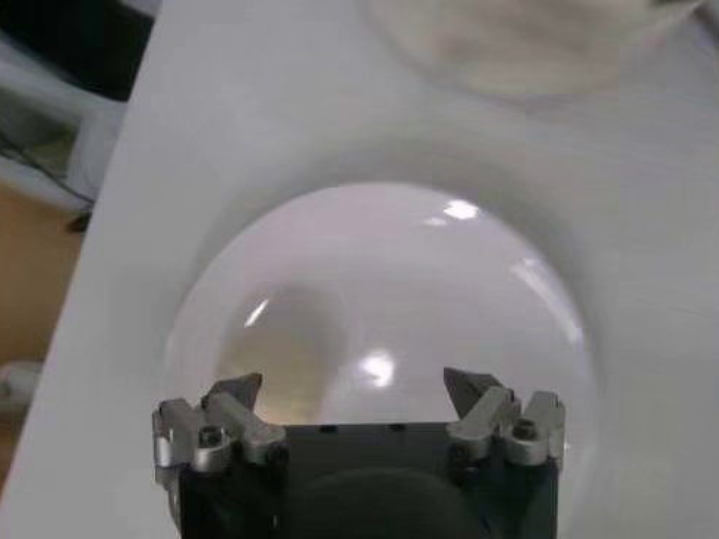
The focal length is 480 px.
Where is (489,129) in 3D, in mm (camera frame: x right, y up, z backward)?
(103, 111, -389)

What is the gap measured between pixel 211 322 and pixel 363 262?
120 millimetres

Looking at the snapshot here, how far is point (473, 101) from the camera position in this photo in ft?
1.278

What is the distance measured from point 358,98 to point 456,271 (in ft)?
0.511

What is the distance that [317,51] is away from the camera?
15.06 inches

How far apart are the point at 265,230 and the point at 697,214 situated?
0.345m

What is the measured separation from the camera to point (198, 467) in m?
0.138

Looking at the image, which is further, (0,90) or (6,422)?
(6,422)

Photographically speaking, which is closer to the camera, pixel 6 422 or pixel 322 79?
pixel 322 79

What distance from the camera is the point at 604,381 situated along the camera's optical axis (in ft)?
1.251

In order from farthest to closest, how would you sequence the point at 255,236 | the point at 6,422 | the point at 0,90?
the point at 6,422 → the point at 0,90 → the point at 255,236

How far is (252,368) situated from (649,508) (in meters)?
0.326

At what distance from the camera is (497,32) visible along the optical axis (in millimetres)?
381

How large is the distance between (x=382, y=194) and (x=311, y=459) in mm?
237

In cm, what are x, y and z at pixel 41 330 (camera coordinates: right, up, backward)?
(-73.0, -13.9, -107.1)

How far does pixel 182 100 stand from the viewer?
1.223ft

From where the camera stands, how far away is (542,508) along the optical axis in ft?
0.444

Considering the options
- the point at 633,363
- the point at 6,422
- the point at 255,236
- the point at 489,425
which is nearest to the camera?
the point at 489,425

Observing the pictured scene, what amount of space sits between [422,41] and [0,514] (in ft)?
1.573

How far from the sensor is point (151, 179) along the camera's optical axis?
0.367 meters

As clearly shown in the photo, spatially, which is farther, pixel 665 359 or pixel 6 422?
pixel 6 422

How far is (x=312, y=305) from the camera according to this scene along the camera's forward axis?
1.189ft

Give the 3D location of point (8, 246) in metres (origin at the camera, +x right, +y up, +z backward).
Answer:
(-0.809, 0.052, -1.072)
